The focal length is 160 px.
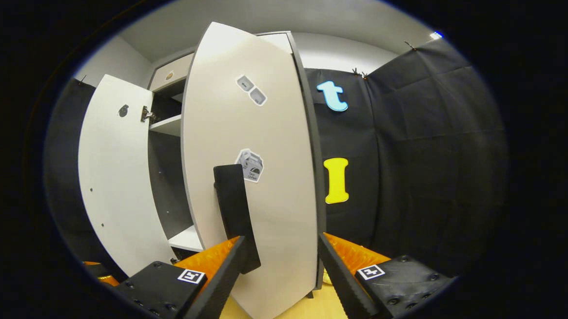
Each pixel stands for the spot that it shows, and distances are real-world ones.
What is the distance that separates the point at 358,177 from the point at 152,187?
43.73 inches

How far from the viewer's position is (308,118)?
0.340 m

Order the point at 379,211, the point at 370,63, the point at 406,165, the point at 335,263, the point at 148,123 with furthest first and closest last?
the point at 370,63 → the point at 379,211 → the point at 406,165 → the point at 148,123 → the point at 335,263

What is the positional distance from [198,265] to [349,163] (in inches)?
40.51

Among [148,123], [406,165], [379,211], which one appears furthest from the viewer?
[379,211]

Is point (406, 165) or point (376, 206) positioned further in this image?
point (376, 206)

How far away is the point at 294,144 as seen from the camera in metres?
0.319

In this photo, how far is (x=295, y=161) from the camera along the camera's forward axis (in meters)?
0.316

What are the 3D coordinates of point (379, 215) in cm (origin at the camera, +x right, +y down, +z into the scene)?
(72.4, 46.6, 94.3)

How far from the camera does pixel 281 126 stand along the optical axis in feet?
1.006

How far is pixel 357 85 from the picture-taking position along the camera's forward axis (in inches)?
40.19

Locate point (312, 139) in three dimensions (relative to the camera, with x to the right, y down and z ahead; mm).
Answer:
(63, -51, 335)

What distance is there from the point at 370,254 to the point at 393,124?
1053 millimetres

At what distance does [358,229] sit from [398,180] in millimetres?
494

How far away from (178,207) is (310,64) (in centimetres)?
149.9

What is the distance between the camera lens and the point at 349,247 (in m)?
0.099

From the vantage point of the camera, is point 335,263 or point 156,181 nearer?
point 335,263

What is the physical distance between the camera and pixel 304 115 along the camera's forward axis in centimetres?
34.2

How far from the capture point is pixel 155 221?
320 mm

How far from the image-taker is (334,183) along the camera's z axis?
3.157ft

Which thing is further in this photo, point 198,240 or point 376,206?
point 376,206

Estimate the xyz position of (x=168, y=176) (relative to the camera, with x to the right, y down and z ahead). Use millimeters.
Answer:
(-417, 64, 450)

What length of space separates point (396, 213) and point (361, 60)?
1.705 metres
